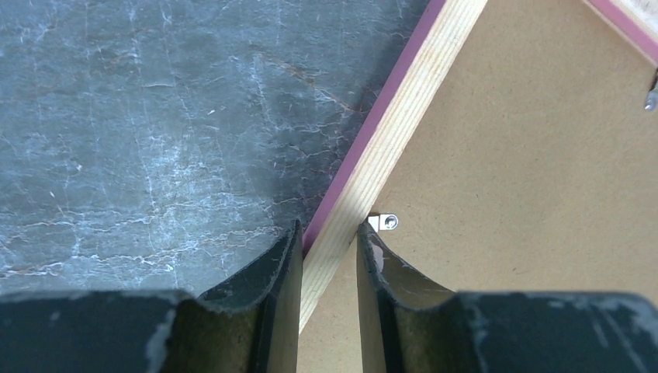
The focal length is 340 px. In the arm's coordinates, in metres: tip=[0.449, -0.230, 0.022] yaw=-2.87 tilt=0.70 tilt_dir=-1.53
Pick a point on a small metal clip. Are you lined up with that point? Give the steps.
Small metal clip: at (386, 223)
Where the gripper would land, going straight down: (326, 222)
Offset right in the picture: about 0.030 m
Offset up in the picture: about -0.002 m
Picture right, in the arm's axes = (cos(yaw), sin(yaw)) = (cos(-2.87), sin(-2.87)) = (-0.963, -0.268)
Picture up, in the arm's axes = (-sin(yaw), cos(yaw)) = (0.268, -0.963)
Move = offset right * picture right + offset up * picture up = 0.030 * (-0.963, -0.268) + (-0.002) * (0.268, -0.963) = (-0.029, -0.006) m
New position = tip + move = (0.449, -0.230) + (-0.029, -0.006) = (0.420, -0.236) m
Distance to move = sqrt((-0.029)^2 + (-0.006)^2) = 0.030 m
Lined up (within 0.02 m)? 0.030 >= 0.02, so no
